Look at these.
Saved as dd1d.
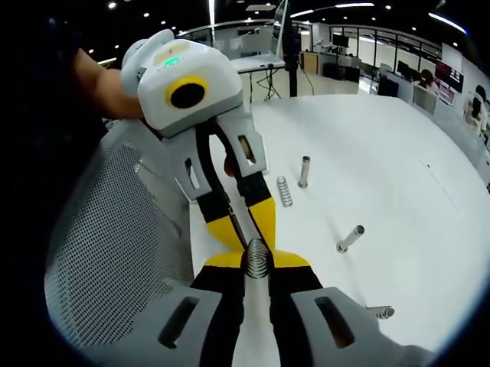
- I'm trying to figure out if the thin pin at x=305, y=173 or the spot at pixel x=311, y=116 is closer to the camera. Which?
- the thin pin at x=305, y=173
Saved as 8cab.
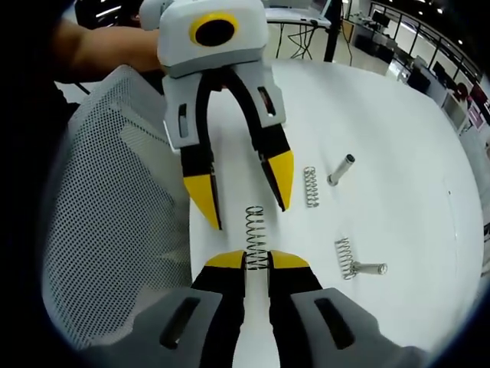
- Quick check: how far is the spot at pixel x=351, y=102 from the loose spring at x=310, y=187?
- approx. 252mm
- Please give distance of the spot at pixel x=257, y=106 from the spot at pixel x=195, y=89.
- approx. 49mm
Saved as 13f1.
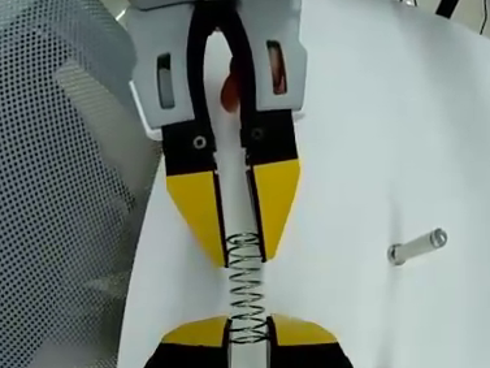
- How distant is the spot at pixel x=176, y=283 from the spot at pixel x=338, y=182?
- approx. 142mm
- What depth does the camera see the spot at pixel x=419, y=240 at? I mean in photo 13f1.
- approx. 144mm
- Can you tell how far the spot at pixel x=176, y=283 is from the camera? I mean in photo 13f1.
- approx. 179mm
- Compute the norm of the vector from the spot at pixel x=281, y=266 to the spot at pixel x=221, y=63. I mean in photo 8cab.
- approx. 144mm
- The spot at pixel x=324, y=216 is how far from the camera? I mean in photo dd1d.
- approx. 217mm
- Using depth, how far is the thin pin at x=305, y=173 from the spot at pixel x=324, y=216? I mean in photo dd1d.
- approx. 72mm
